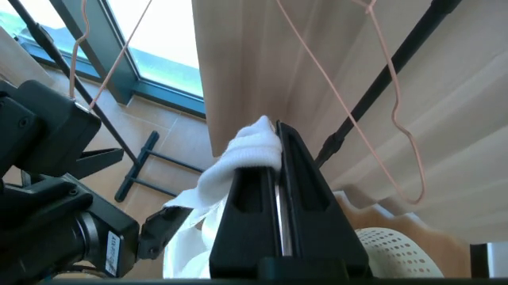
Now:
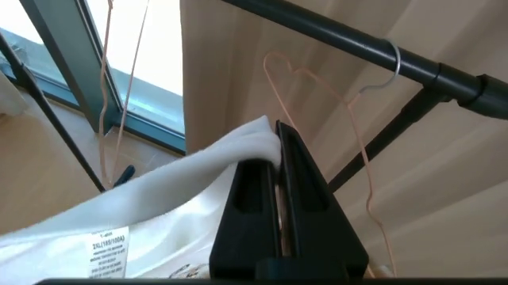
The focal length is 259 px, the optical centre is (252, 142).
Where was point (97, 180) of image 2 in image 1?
[125, 144]
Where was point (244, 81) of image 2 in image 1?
[257, 21]
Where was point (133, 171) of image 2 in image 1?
[158, 136]
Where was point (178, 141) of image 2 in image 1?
[198, 104]
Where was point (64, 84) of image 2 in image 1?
[85, 58]
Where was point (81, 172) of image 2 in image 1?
[110, 140]
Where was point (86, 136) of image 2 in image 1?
[111, 106]
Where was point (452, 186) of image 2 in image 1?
[489, 115]
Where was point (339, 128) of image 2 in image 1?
[361, 62]
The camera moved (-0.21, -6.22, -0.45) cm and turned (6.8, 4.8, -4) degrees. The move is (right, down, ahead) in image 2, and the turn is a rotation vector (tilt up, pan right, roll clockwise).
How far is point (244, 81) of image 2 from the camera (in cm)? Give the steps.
In image 1: (257, 21)
Lens distortion: small
With the camera's turn undone = (257, 21) rotated by (-6.8, -4.8, 4) degrees = (243, 56)
Shift in y = 56 - 81 = -25 px
Pixels from centre = 56 - 142 = -86 px
Depth = (focal length · move down - pixels from centre · move ahead) / shift = (259 · (-6.22) - (-86) · (-0.45)) / (-25) = (-1610.98 - 38.7) / (-25) = -1649.68 / (-25) = 66.0 cm
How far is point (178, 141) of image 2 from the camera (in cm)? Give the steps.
In image 1: (198, 104)
Lens distortion: small
With the camera's turn undone = (198, 104) rotated by (-6.8, -4.8, 4) degrees = (177, 130)
Shift in y = 130 - 141 = -11 px
Pixels from centre = 130 - 142 = -12 px
Depth = (focal length · move down - pixels from centre · move ahead) / shift = (259 · (-6.22) - (-12) · (-0.45)) / (-11) = (-1610.98 - 5.4) / (-11) = -1616.38 / (-11) = 146.9 cm
